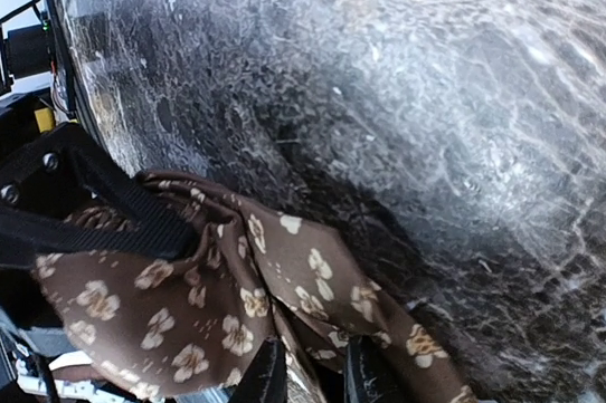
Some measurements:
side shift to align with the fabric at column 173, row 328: left 0.04 m
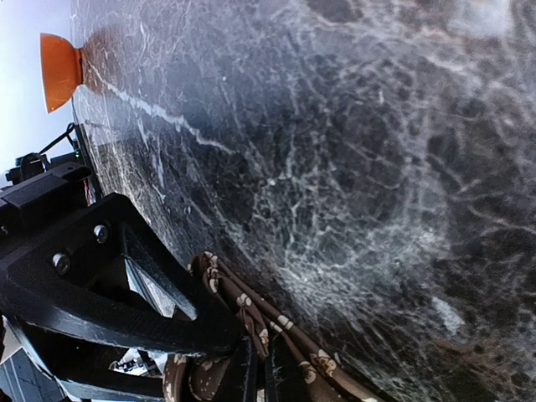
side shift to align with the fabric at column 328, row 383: right 0.02 m
